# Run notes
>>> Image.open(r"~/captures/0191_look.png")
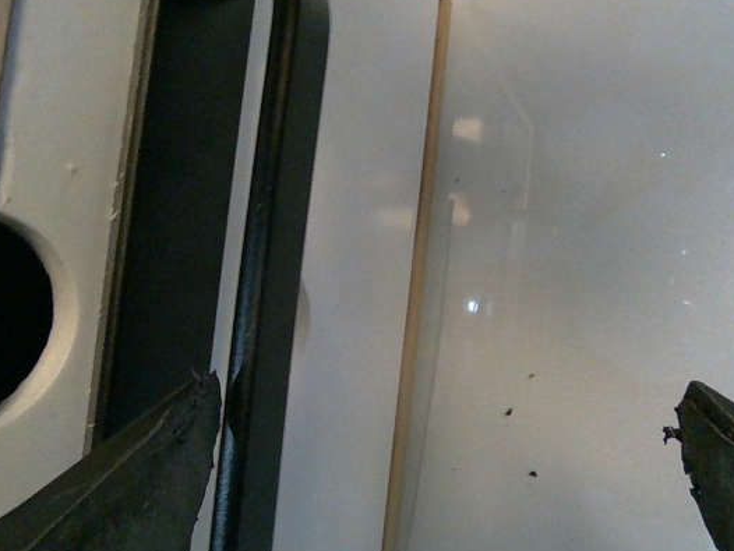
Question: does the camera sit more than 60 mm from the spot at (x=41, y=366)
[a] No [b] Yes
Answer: [b]

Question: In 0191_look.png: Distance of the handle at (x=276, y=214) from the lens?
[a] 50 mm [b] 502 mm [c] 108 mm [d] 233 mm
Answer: [c]

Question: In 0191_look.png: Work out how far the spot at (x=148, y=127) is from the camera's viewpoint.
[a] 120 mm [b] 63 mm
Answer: [a]

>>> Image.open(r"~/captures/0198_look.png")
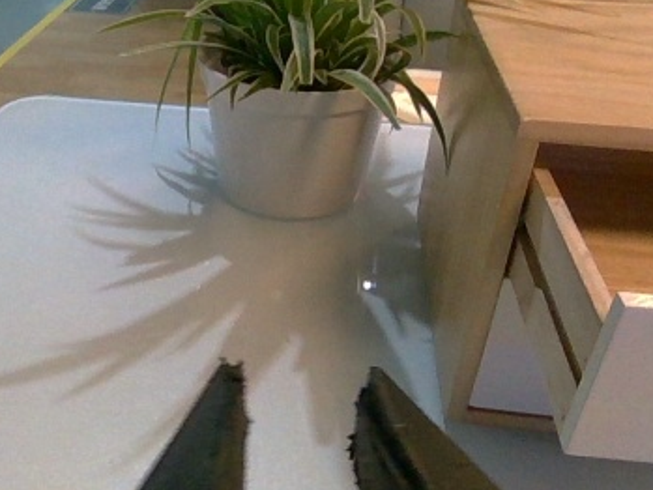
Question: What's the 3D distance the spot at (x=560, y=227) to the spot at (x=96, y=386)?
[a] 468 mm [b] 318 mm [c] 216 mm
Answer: [b]

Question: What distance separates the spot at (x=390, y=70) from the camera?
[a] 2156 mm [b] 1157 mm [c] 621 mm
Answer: [c]

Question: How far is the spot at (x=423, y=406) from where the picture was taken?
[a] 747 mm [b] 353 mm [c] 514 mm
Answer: [c]

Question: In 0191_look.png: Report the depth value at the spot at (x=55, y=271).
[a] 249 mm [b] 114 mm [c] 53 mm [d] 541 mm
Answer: [b]

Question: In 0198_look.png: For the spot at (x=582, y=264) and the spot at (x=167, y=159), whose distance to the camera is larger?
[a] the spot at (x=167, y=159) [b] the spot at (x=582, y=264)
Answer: [a]

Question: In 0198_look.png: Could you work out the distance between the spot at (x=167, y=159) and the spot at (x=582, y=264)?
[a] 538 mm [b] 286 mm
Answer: [a]

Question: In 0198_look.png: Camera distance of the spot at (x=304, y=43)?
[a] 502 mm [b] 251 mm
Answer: [a]

